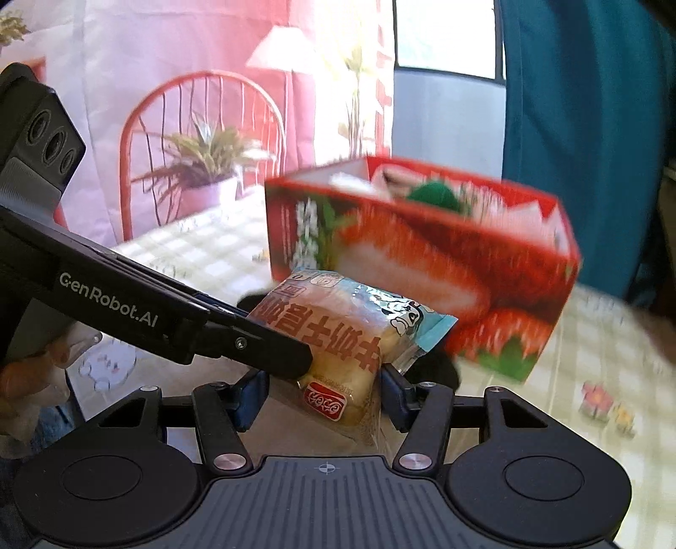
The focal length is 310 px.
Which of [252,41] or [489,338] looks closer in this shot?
[489,338]

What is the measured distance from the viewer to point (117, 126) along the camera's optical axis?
41.3cm

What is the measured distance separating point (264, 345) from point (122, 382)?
21.3 centimetres

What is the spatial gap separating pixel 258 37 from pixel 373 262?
2.045ft

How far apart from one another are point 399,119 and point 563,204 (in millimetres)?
1719

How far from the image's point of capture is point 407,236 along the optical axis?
244 mm

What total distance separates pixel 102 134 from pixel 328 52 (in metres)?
0.608

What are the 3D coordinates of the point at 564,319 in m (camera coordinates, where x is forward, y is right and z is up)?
(0.314, 0.304, -0.031)

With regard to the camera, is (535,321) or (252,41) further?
(252,41)

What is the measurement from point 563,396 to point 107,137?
0.738m

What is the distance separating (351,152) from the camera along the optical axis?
0.904 metres

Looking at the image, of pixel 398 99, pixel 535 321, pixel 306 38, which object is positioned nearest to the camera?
pixel 535 321

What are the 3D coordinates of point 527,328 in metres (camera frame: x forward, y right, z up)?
(0.211, 0.161, -0.026)

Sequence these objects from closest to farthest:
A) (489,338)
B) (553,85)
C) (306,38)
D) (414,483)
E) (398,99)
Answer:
(414,483), (489,338), (553,85), (306,38), (398,99)

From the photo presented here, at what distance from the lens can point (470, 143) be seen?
1653 millimetres

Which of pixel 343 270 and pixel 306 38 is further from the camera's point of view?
pixel 306 38

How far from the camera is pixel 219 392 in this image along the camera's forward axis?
92 mm

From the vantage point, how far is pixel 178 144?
1.717ft

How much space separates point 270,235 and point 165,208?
0.356 meters

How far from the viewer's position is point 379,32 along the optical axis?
0.750 metres

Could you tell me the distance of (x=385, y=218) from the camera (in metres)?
0.249

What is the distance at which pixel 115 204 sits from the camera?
480 millimetres

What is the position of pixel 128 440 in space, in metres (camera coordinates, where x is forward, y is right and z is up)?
(0.056, -0.045, -0.033)
